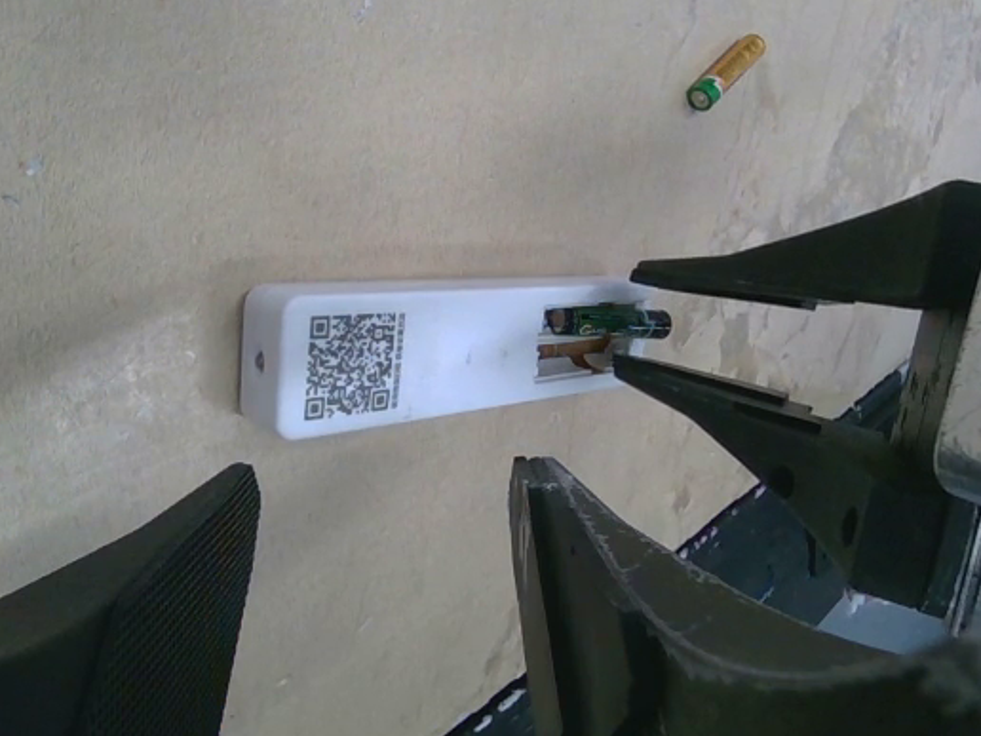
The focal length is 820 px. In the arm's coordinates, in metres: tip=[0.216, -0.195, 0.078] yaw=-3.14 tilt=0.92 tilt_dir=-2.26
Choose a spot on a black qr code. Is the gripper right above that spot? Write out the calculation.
Black qr code: pixel (356, 343)
Where the gripper would land: (227, 397)
Offset right in the image ≈ 0.027 m
Offset up in the image ≈ 0.013 m
Image right, in the arm's axes = (cos(yaw), sin(yaw)) = (cos(-3.14), sin(-3.14)) = (-1.000, -0.002)
Image up, in the arm's axes = (-sin(yaw), cos(yaw)) = (0.002, -1.000)
Move = offset right * image right + offset up * image up = 0.027 * (-1.000, -0.002) + 0.013 * (0.002, -1.000) = (-0.027, -0.013) m
Target = tip + move = (0.216, -0.195) + (-0.027, -0.013) = (0.189, -0.208) m
Distance to move = sqrt((-0.027)^2 + (-0.013)^2) = 0.030 m
Lined up (within 0.02 m)? 0.030 >= 0.02, so no
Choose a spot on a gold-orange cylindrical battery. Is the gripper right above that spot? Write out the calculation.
Gold-orange cylindrical battery: pixel (742, 54)
Where the gripper would land: (227, 397)
Offset right in the image ≈ 0.214 m
Offset up in the image ≈ 0.103 m
Image right, in the arm's axes = (cos(yaw), sin(yaw)) = (cos(-3.14), sin(-3.14)) = (-1.000, -0.002)
Image up, in the arm's axes = (-sin(yaw), cos(yaw)) = (0.002, -1.000)
Move = offset right * image right + offset up * image up = 0.214 * (-1.000, -0.002) + 0.103 * (0.002, -1.000) = (-0.214, -0.103) m
Target = tip + move = (0.216, -0.195) + (-0.214, -0.103) = (0.002, -0.298) m
Distance to move = sqrt((-0.214)^2 + (-0.103)^2) = 0.237 m
Lined up (within 0.02 m)? 0.237 >= 0.02, so no
